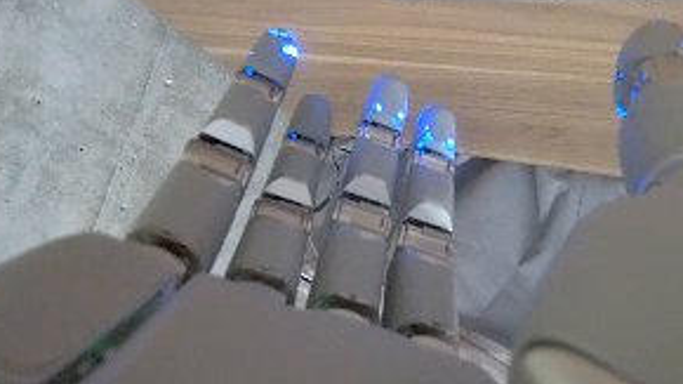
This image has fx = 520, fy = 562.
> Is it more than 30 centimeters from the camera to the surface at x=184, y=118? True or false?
true
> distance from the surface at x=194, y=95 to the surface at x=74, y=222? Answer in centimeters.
It comes to 13.5 centimeters.
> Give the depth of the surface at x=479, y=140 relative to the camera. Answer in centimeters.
Its depth is about 46.1 centimeters.
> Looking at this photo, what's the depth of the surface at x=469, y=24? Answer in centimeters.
The depth is 28.8 centimeters.
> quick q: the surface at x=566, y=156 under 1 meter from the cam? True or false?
true
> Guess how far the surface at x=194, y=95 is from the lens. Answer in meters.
Around 0.463 meters.
